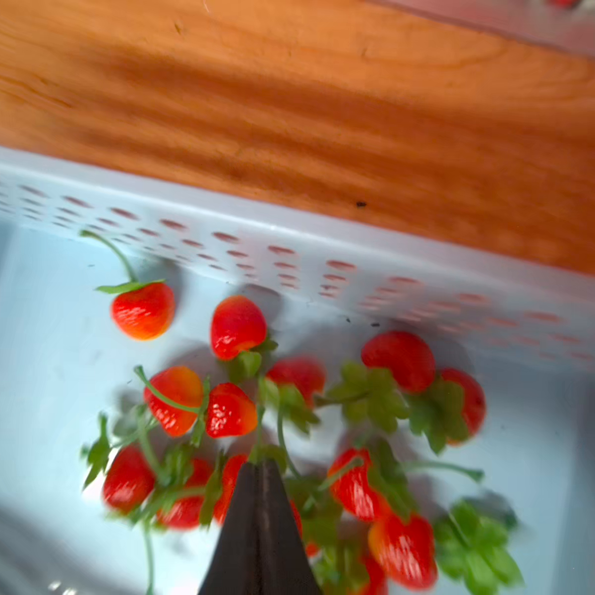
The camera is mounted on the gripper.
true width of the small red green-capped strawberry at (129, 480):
2 cm.
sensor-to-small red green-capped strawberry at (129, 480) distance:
14 cm.
